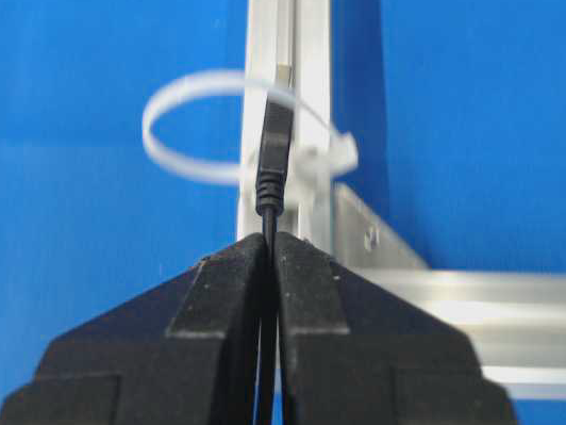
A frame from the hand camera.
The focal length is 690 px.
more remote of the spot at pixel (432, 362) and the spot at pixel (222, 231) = the spot at pixel (222, 231)
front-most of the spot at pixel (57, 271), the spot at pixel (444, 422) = the spot at pixel (444, 422)
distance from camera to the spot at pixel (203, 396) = 2.7 inches
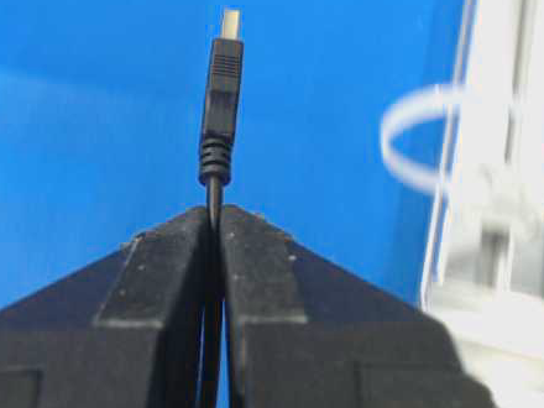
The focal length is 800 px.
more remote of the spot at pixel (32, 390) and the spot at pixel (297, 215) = the spot at pixel (297, 215)
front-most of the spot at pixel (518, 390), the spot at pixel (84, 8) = the spot at pixel (518, 390)
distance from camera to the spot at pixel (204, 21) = 11.7 inches
